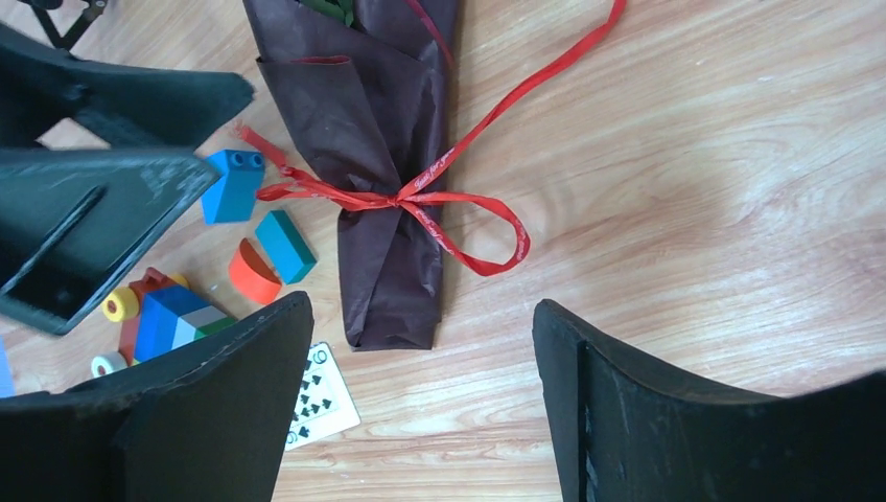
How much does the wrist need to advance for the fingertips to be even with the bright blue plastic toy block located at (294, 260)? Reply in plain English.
11.2cm ahead.

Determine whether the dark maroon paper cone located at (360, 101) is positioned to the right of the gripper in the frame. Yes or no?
no

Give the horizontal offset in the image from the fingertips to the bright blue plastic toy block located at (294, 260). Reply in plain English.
Something like 9.6cm to the left.

